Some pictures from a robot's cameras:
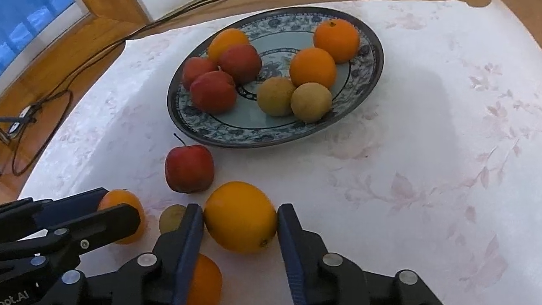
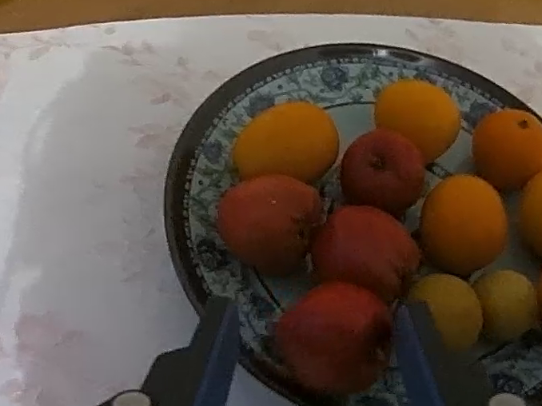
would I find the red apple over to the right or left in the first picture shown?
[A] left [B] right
[A]
